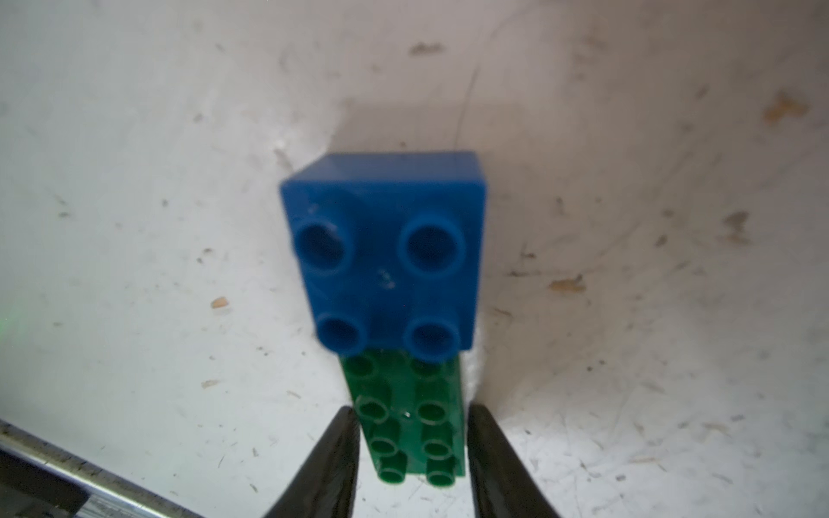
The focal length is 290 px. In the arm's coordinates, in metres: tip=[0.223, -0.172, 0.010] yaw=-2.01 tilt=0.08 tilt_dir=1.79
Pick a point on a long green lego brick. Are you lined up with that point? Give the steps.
Long green lego brick: pixel (406, 418)
Spot straight below the gripper: (413, 422)
Gap right in the picture ≈ -0.001 m
Gap up in the picture ≈ 0.015 m
Picture right, in the arm's axes = (cos(yaw), sin(yaw)) = (cos(-2.01), sin(-2.01)) = (-0.425, -0.905)
Picture up, in the arm's axes = (-sin(yaw), cos(yaw)) = (0.905, -0.425)
Move = gap right × picture right + gap up × picture up = -0.001 × (-0.425, -0.905) + 0.015 × (0.905, -0.425) = (0.014, -0.005) m
Goal = tip + move = (0.223, -0.172) + (0.014, -0.005) = (0.237, -0.177) m
Length of the move = √(0.014² + (-0.005)²) = 0.015 m
Lined up (within 0.02 m)? 0.015 < 0.02, so yes
